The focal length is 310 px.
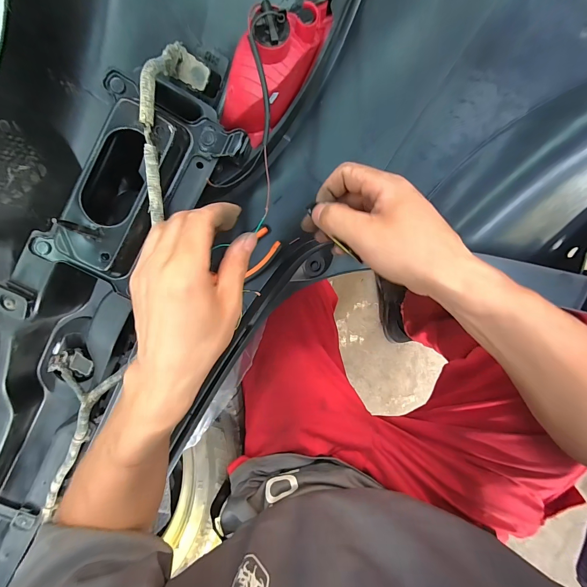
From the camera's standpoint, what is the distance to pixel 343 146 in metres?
0.386

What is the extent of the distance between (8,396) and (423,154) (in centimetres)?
61.7

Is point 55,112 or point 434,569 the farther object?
point 55,112

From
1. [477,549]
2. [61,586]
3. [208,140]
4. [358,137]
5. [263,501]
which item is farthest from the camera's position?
[263,501]

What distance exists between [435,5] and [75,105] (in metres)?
0.400

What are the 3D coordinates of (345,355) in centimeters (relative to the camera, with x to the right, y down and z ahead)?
(13.6, 16.4, 79.9)

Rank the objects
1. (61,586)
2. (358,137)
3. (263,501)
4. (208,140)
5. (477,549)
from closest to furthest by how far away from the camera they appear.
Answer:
(61,586)
(477,549)
(208,140)
(358,137)
(263,501)

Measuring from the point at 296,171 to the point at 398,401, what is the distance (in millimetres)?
667

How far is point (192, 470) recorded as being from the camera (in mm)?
509

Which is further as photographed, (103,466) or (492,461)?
(492,461)

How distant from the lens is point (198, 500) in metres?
0.506

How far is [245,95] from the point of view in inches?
12.97

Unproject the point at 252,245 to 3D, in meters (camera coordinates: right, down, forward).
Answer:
(-0.036, -0.042, 0.269)

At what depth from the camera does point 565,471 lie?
0.324 metres

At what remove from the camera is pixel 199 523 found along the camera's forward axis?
1.660ft

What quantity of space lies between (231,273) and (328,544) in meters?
0.245

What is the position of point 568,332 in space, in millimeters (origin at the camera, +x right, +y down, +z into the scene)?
(205, 30, 228)

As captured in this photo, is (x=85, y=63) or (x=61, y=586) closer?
(x=61, y=586)

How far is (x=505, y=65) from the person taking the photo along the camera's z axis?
30.4cm

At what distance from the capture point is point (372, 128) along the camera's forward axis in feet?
1.215

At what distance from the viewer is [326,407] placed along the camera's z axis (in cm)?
44.3

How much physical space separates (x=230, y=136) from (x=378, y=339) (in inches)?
24.21

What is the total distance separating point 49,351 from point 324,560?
1.475 feet
